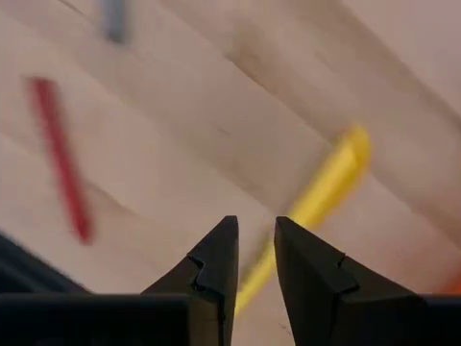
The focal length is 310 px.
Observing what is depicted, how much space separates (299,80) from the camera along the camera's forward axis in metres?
0.144

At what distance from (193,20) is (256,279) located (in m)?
0.130

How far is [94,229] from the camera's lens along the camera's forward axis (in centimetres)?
16.6

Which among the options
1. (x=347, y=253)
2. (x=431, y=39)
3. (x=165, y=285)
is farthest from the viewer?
(x=347, y=253)

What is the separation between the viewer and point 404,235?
0.157 m

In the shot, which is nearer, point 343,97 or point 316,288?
point 316,288

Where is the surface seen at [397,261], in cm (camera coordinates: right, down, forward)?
(8.6, 4.6, 16.0)

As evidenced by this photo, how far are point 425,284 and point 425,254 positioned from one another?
0.058 ft

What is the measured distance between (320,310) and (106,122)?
129 mm

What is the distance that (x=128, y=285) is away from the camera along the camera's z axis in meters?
0.172

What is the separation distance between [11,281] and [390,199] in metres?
0.210

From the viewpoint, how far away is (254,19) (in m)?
0.140

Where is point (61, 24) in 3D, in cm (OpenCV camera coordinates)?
(-7.8, -6.9, 14.4)

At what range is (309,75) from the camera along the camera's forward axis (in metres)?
0.144

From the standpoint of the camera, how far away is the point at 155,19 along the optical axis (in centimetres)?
14.2

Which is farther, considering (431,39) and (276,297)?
(276,297)

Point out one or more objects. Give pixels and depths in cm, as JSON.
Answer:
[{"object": "red stick", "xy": [59, 157], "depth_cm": 15.8}, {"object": "yellow stick", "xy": [328, 183], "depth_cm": 14.8}]

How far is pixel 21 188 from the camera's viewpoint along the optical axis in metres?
0.163
